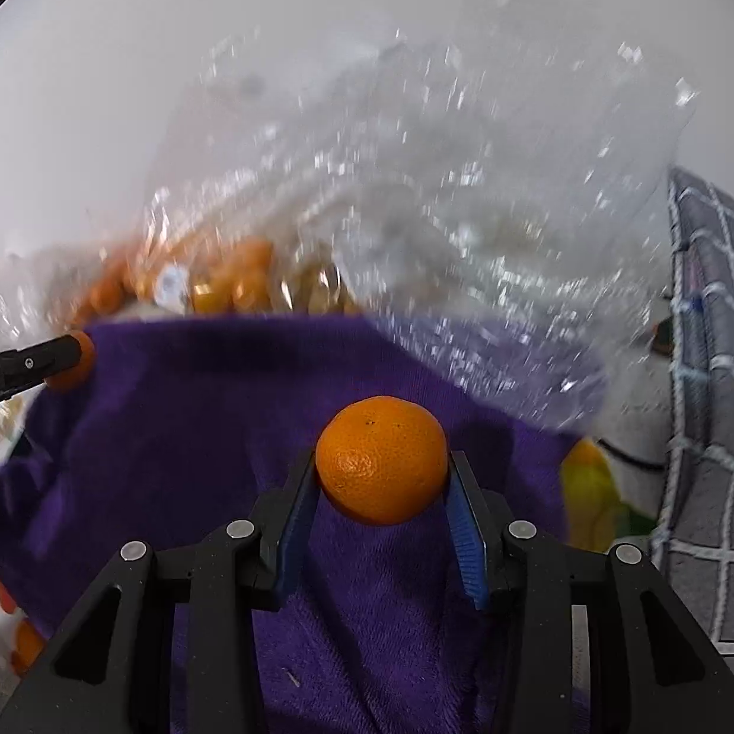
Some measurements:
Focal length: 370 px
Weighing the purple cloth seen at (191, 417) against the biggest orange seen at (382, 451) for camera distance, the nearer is the biggest orange.
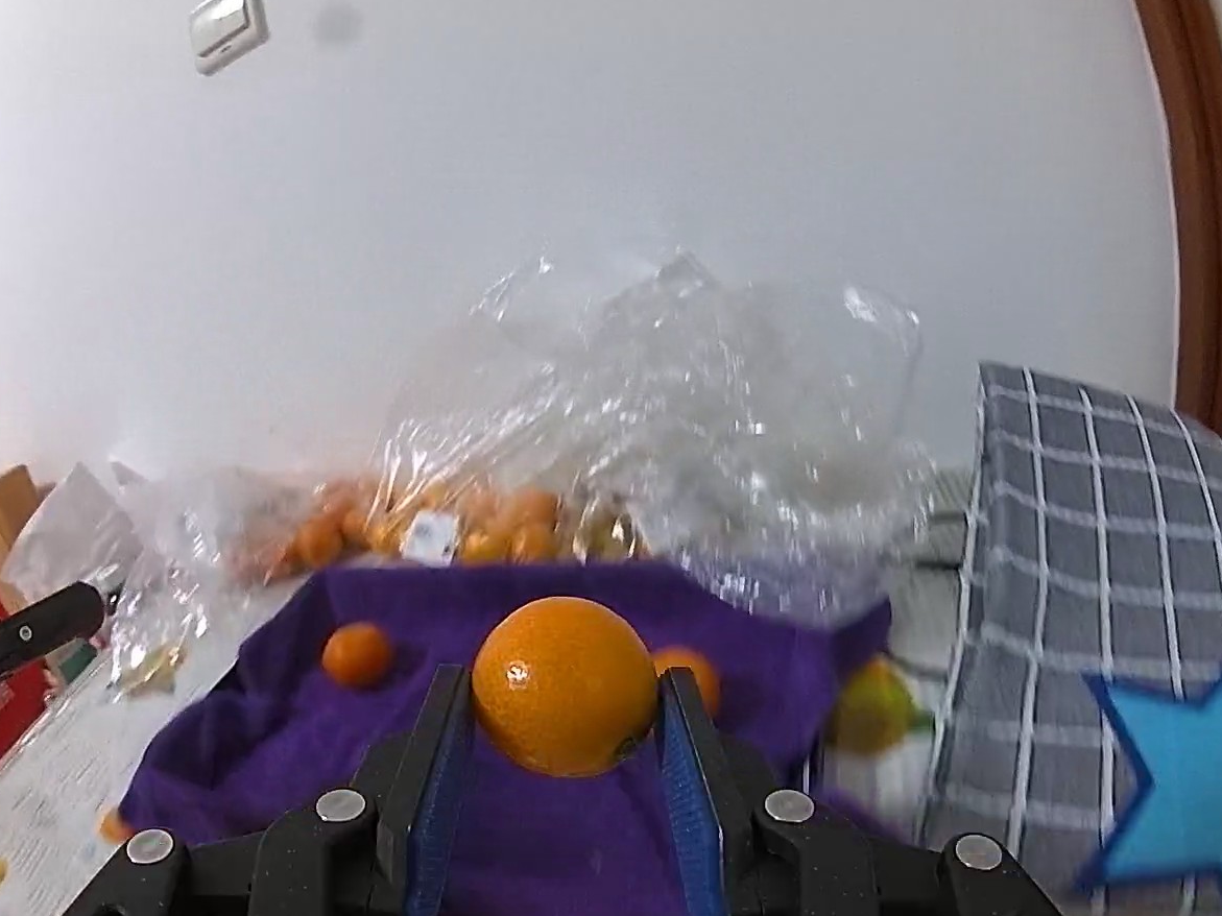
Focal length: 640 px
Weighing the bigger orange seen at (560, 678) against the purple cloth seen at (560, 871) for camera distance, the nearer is the bigger orange.
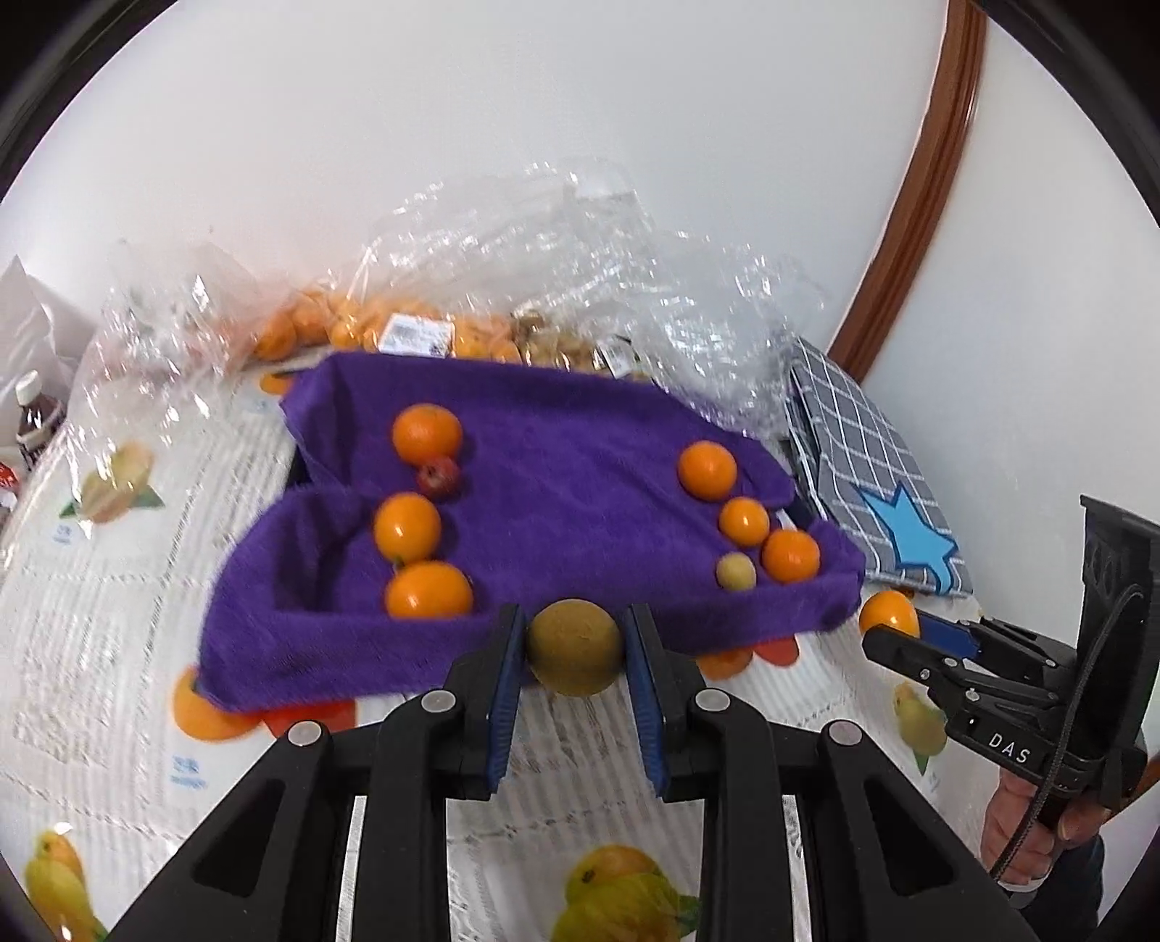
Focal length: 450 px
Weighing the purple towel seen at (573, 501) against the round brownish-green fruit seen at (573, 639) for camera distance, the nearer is the round brownish-green fruit.
